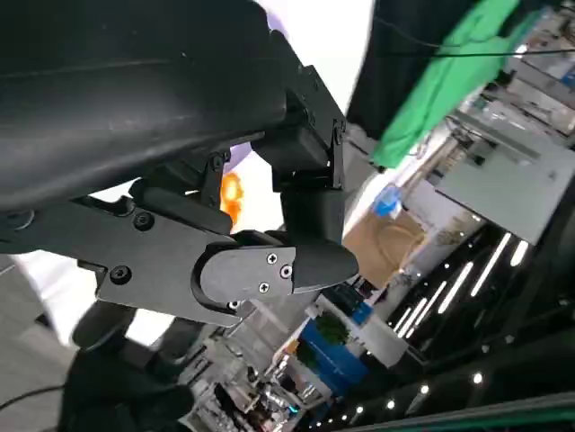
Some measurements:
i need the depth for pixel [370, 63]
Measure in m.
0.78 m
Work out how far pixel [555, 76] is from the camera's viewpoint. Measure in m.
5.35 m
Please estimate how far pixel [496, 126] lies from pixel [260, 397]. Measure in m.
3.82 m
Straight-line distance, pixel [370, 63] to pixel [467, 339]? Measure in m.
4.95 m
What depth does the camera see pixel [385, 295] at? Measure in m.
6.63 m
